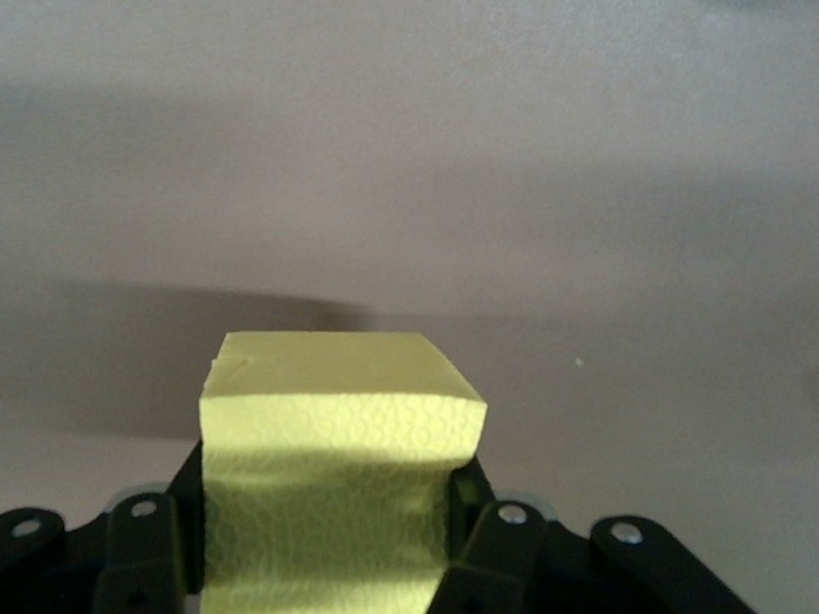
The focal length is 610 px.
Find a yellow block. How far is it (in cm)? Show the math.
Location: (337, 433)
Opposite edges: (204, 473), (448, 473)
Size in the image = 448 - 204 = 244 px
Actual size ≈ 5.2 cm
Depth = focal length · actual size / size in the image = 610 · 5.2 / 244 = 13.0 cm
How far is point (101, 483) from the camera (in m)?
0.239
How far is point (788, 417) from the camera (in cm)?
25.4
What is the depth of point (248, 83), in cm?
19.8
